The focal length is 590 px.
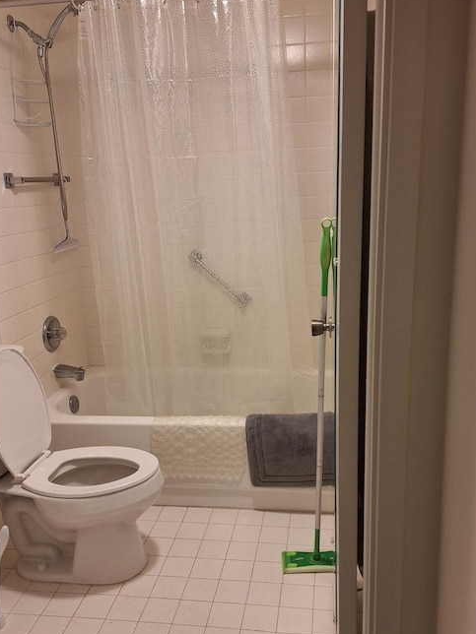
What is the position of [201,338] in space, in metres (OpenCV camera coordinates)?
(-0.17, 0.10, 2.74)

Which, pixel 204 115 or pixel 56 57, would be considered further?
pixel 56 57

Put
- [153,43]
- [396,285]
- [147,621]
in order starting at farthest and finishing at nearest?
1. [153,43]
2. [147,621]
3. [396,285]

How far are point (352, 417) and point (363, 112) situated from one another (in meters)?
0.50

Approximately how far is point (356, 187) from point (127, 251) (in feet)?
6.05

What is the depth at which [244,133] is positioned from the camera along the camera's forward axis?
8.22ft

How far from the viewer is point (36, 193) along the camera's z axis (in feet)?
9.44

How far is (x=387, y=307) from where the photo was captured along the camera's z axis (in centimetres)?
72

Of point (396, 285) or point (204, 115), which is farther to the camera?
point (204, 115)

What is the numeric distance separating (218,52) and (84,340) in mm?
1677

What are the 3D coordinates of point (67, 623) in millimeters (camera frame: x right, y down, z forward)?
(-585, 1055, 2014)

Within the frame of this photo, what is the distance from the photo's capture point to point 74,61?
297 cm

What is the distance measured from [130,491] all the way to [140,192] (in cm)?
127

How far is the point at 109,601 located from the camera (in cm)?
211

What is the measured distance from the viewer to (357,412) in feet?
3.33

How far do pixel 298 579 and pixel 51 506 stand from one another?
3.07 feet

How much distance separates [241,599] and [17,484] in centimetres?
91

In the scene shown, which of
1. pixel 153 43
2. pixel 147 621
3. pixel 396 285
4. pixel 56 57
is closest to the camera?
pixel 396 285

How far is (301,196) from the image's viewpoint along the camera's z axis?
299 cm

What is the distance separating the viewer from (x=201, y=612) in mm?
2024

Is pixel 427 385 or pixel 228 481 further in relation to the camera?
pixel 228 481

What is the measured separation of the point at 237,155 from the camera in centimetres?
252

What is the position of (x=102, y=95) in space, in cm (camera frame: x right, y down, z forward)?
(-57, -93, 252)
